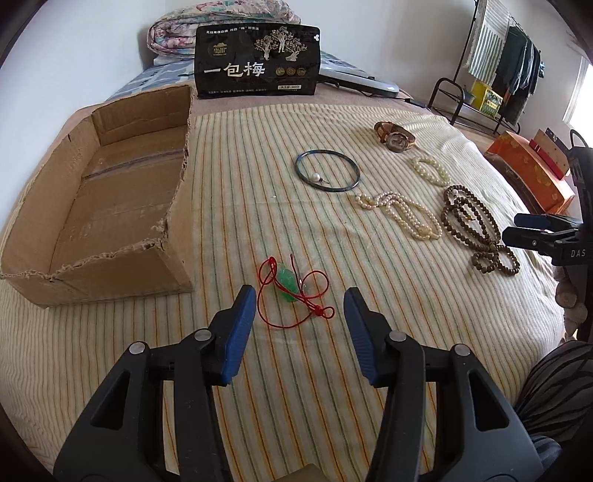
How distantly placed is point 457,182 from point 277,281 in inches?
11.51

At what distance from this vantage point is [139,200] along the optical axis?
175 mm

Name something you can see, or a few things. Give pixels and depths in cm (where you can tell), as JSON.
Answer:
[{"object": "red cord", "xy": [290, 296]}, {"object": "black snack bag", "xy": [255, 60], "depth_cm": 32.7}, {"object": "striped bedspread", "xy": [229, 207], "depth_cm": 18.6}, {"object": "open cardboard box", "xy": [111, 192], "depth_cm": 17.7}]

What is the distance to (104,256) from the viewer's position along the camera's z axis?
79mm

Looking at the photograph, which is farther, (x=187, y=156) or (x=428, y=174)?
(x=428, y=174)

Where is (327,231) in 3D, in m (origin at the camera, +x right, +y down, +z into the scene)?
(0.024, -0.002, 0.183)

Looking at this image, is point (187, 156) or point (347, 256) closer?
point (187, 156)

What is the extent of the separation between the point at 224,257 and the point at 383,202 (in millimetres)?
153

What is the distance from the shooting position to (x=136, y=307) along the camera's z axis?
0.126 metres

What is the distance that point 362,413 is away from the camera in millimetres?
103

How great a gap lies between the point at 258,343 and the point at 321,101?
0.415 m

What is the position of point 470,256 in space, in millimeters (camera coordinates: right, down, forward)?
(178, 23, 186)

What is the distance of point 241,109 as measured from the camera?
30.7 centimetres

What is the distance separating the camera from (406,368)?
57 millimetres

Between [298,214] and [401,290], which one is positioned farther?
[298,214]

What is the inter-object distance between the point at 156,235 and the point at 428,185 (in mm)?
285

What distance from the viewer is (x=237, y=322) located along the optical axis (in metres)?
0.084

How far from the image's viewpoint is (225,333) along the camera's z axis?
0.076 meters
